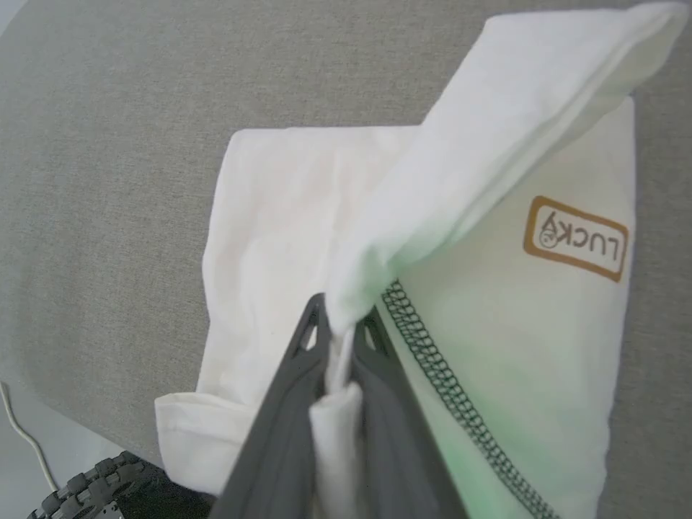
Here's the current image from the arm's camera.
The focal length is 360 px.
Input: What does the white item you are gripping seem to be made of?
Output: It seems to be made of soft fabric.
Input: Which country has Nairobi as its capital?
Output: Kenya
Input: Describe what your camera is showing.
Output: Dark gripper fingers are pinching a white garment-like cloth with a tan-bordered label and dark stitching, lying on a grey surface.
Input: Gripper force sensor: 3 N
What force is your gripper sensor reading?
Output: 3 N
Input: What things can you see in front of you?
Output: White cloth, gripper fingers, grey surface, cable, black ridged object
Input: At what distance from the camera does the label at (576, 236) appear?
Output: Around 131 mm.
